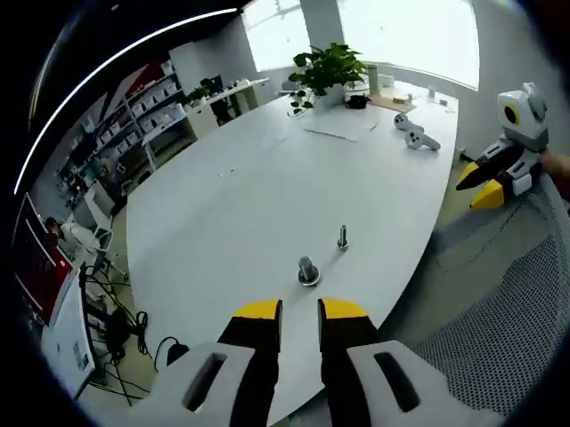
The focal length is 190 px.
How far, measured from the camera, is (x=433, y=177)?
415 millimetres

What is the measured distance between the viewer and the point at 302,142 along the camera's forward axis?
638 mm

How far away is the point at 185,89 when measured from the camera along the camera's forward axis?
3386 millimetres

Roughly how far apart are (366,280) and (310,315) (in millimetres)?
111

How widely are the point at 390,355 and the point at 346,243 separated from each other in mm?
289

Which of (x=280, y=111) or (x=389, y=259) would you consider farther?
(x=280, y=111)

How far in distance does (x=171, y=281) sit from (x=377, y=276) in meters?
0.445

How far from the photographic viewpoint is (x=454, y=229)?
99.9 cm

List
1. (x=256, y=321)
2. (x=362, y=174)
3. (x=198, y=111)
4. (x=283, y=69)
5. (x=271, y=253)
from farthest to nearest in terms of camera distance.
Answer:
(x=283, y=69) > (x=198, y=111) > (x=362, y=174) > (x=271, y=253) > (x=256, y=321)

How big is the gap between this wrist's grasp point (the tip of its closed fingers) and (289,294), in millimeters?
199

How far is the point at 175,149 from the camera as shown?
328.3cm

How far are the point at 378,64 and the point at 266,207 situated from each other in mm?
2253

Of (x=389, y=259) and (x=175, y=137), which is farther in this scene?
(x=175, y=137)

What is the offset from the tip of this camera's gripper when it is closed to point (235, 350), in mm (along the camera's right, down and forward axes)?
(-22, 3, -66)

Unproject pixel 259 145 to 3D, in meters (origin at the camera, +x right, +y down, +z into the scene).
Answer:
(-0.146, -0.278, 0.690)

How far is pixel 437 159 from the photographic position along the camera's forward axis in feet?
1.512

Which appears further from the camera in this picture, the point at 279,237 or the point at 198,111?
the point at 198,111

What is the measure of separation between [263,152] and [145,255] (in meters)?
0.533

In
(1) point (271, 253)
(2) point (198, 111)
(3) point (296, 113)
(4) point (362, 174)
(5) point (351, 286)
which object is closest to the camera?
(5) point (351, 286)

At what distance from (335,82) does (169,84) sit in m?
4.936

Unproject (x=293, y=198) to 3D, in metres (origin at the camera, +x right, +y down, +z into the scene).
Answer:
(-0.009, -0.043, 0.455)

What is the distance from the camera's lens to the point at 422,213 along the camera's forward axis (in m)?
0.353

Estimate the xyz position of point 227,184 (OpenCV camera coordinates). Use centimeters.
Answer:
(-21.7, -10.0, 55.6)

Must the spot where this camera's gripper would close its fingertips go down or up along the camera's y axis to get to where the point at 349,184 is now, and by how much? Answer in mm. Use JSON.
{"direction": "up", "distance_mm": 130}

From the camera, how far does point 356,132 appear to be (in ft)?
2.049

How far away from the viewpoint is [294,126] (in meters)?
0.751

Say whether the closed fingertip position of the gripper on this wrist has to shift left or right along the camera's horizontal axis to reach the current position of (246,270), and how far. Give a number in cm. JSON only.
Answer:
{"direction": "left", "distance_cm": 9.7}
